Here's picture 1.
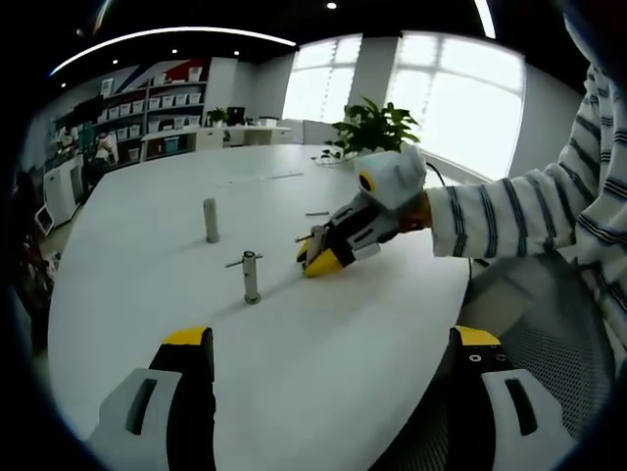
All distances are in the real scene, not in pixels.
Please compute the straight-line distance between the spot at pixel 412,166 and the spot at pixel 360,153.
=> Approximately 785 millimetres.
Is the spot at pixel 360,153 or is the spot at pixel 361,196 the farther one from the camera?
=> The spot at pixel 360,153, I'd say.
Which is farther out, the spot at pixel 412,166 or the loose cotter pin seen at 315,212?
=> The loose cotter pin seen at 315,212 is farther.
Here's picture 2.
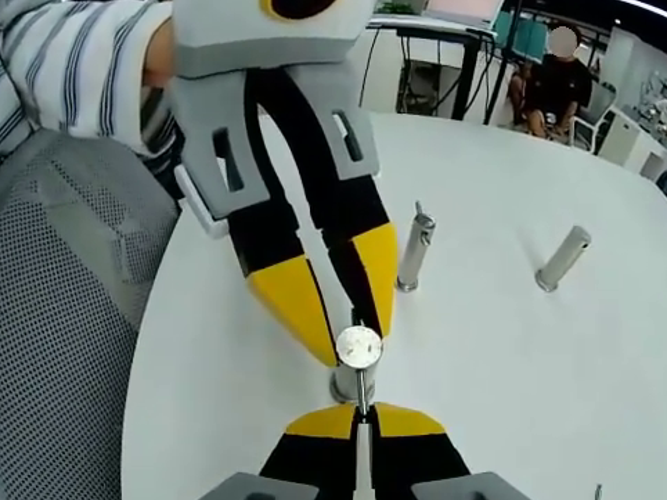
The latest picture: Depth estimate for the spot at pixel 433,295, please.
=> Approximately 207 millimetres.
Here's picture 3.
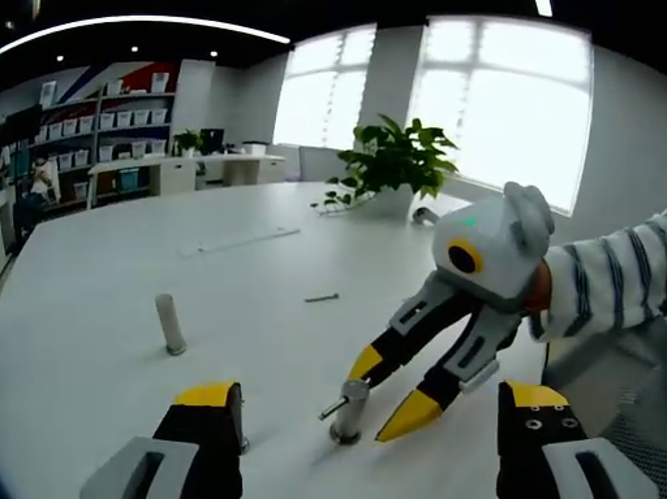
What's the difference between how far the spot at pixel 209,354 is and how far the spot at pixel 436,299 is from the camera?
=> About 57 millimetres.
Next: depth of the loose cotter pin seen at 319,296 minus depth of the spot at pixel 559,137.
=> My estimate is -1226 millimetres.
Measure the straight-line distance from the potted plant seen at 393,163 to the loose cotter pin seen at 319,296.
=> Around 642 millimetres.
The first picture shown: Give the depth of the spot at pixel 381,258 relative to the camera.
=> The camera is 338 millimetres from the spot at pixel 381,258.
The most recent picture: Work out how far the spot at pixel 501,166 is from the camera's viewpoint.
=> About 2060 millimetres.
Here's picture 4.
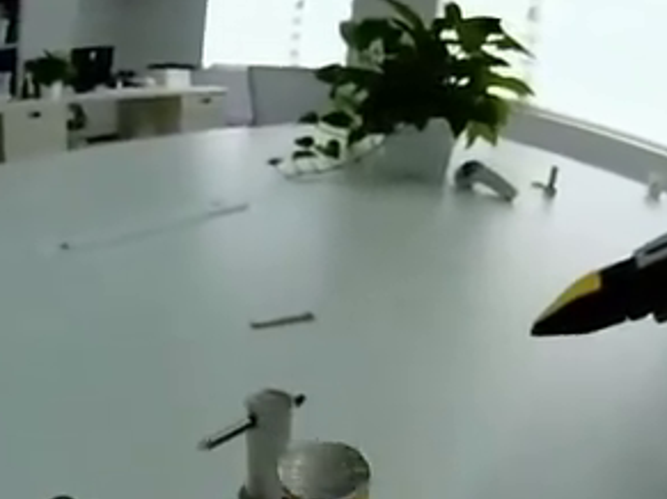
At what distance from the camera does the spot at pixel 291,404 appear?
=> 191 millimetres from the camera.
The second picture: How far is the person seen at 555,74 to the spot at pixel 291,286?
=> Just about 2253 millimetres.
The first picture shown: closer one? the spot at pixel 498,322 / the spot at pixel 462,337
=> The closer one is the spot at pixel 462,337.
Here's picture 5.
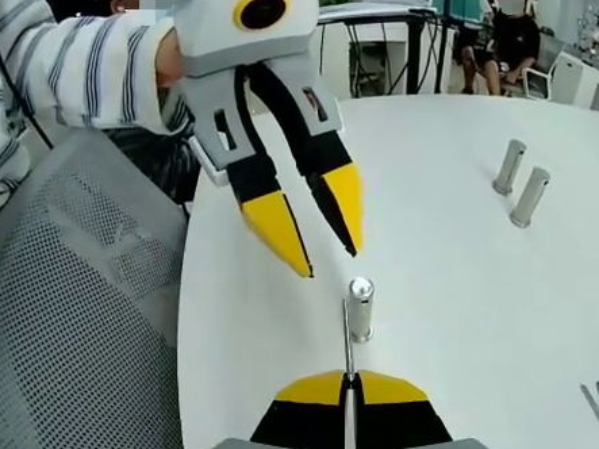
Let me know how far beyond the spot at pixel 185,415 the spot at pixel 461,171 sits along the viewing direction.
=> 144 millimetres.
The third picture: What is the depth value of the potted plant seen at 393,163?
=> Depth: 882 millimetres.
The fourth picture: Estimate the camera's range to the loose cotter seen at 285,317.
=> I'd say 383 millimetres.
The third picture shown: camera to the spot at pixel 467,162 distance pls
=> It's about 2271 millimetres away.
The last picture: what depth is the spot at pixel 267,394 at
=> Somewhere near 167 millimetres.
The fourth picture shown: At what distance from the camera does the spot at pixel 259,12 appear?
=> Somewhere near 3613 millimetres.
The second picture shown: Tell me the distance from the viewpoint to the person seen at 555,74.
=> The person seen at 555,74 sits about 1274 millimetres away.
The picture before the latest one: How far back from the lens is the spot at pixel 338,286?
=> Approximately 444 millimetres.
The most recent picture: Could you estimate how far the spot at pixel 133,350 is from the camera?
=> Depth: 192 millimetres.
